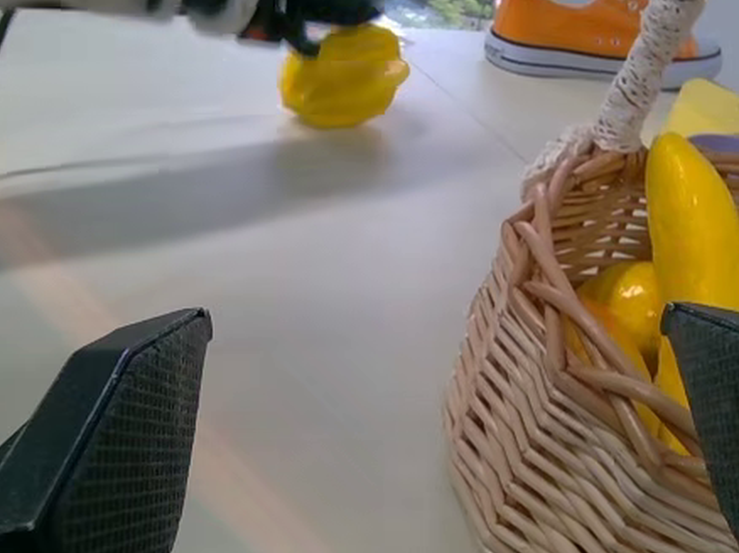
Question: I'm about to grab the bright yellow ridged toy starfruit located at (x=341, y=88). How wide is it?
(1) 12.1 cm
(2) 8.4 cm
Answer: 2

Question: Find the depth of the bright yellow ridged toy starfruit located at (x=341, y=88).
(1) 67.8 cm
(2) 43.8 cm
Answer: 2

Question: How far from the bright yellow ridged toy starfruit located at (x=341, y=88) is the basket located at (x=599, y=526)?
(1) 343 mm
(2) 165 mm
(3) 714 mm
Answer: 1

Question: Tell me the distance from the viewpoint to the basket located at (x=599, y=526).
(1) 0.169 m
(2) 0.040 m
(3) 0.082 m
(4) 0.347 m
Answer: 1

